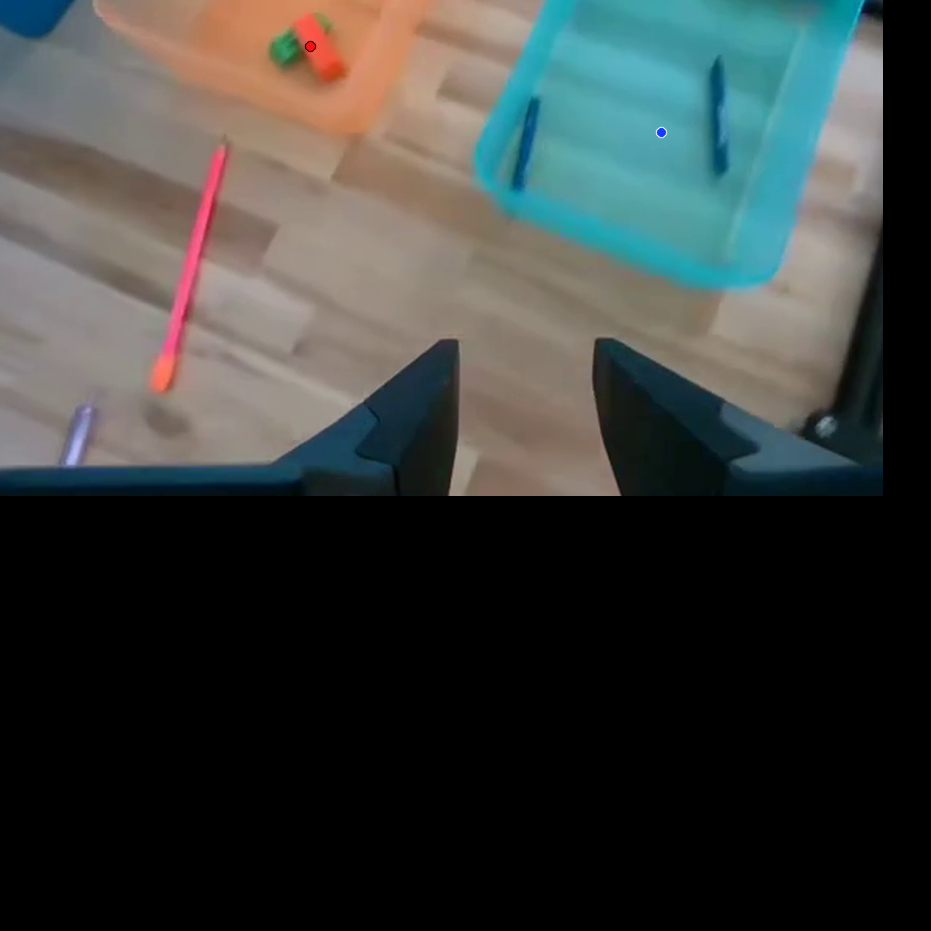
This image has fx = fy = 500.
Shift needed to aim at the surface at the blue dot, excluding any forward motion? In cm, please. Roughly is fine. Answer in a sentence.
Relative to where the gripper currently aims, the surface at the blue dot lies 12 cm to the right and 2 cm up.

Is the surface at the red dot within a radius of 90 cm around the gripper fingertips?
Yes

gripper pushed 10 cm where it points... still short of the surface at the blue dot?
Yes

